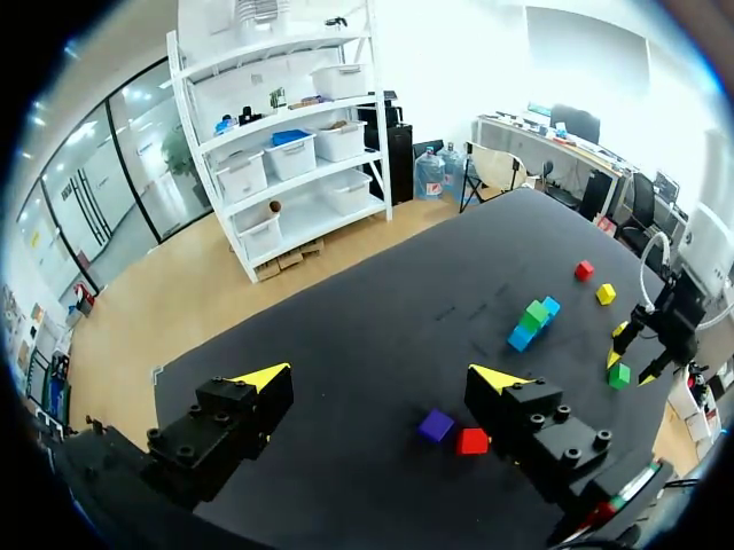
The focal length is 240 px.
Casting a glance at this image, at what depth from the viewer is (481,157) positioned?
55.53 inches

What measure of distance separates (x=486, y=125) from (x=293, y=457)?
335.5 centimetres

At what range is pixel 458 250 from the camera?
47.0 centimetres

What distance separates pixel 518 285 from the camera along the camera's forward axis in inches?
15.41

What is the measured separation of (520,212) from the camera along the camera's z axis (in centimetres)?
56.7

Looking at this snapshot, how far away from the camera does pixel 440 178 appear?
6.324ft

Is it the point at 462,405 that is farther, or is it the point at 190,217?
the point at 190,217

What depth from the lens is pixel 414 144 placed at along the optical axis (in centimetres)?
207.4

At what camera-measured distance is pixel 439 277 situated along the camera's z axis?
0.42 metres

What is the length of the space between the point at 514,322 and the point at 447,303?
0.12 m

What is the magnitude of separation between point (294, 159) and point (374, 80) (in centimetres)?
71.1

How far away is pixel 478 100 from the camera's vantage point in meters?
2.02

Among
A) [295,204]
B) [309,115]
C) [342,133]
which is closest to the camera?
[342,133]

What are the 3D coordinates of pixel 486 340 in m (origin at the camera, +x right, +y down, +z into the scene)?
(0.161, 0.090, 0.325)

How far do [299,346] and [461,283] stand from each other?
0.29 metres

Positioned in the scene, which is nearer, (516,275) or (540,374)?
(540,374)

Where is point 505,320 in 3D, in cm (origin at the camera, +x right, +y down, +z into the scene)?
(20.4, 6.4, 34.6)

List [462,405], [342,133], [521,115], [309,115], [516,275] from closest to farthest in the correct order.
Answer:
[462,405] → [516,275] → [342,133] → [309,115] → [521,115]

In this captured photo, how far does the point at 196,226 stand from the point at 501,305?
122.12 inches

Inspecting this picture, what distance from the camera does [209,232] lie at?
208.3 centimetres

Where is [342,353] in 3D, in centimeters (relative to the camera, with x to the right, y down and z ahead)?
(-5.1, 10.5, 33.2)

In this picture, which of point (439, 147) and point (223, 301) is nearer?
point (223, 301)

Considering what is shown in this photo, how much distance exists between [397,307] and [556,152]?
117.35 inches
